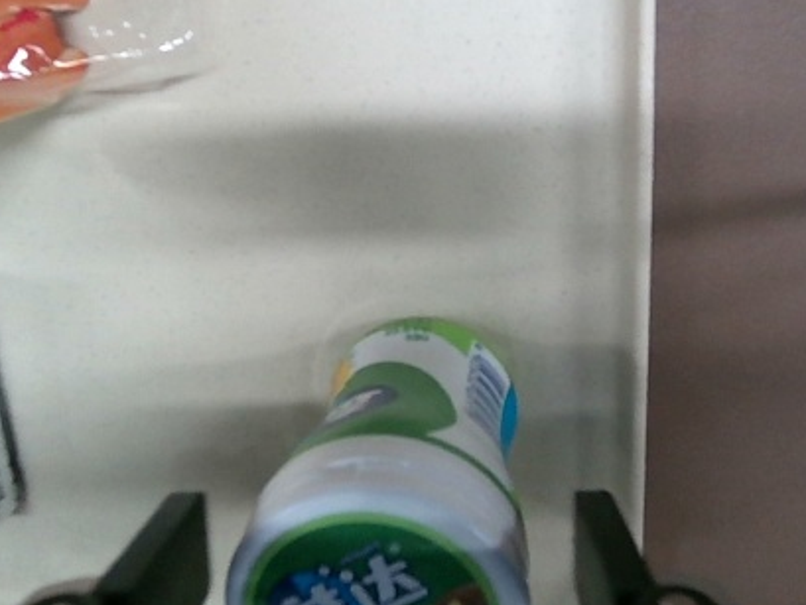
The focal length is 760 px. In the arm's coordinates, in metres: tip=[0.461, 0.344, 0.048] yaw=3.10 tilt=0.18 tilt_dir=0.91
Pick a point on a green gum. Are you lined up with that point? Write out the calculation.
Green gum: pixel (387, 582)
Spot straight below the gripper: (396, 510)
Gap right in the picture ≈ 0.003 m
Gap up in the picture ≈ 0.004 m
Picture right, in the arm's axes = (cos(yaw), sin(yaw)) = (cos(3.10), sin(3.10)) = (-0.999, 0.042)
Picture up, in the arm's axes = (-sin(yaw), cos(yaw)) = (-0.042, -0.999)
Move = gap right × picture right + gap up × picture up = 0.003 × (-0.999, 0.042) + 0.004 × (-0.042, -0.999) = (-0.003, -0.004) m
New position = tip + move = (0.461, 0.344) + (-0.003, -0.004) = (0.458, 0.340) m
Length of the move = √((-0.003)² + (-0.004)²) = 0.005 m
Lined up (within 0.02 m)? 0.005 < 0.02, so yes
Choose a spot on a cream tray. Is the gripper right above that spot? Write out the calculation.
Cream tray: pixel (438, 69)
Spot straight below the gripper: (396, 510)
Gap right in the picture ≈ 0.004 m
Gap up in the picture ≈ 0.085 m
Picture right, in the arm's axes = (cos(yaw), sin(yaw)) = (cos(3.10), sin(3.10)) = (-0.999, 0.042)
Picture up, in the arm's axes = (-sin(yaw), cos(yaw)) = (-0.042, -0.999)
Move = gap right × picture right + gap up × picture up = 0.004 × (-0.999, 0.042) + 0.085 × (-0.042, -0.999) = (-0.008, -0.085) m
New position = tip + move = (0.461, 0.344) + (-0.008, -0.085) = (0.453, 0.259) m
Length of the move = √((-0.008)² + (-0.085)²) = 0.085 m
Lined up (within 0.02 m)? 0.085 ≥ 0.02, so no
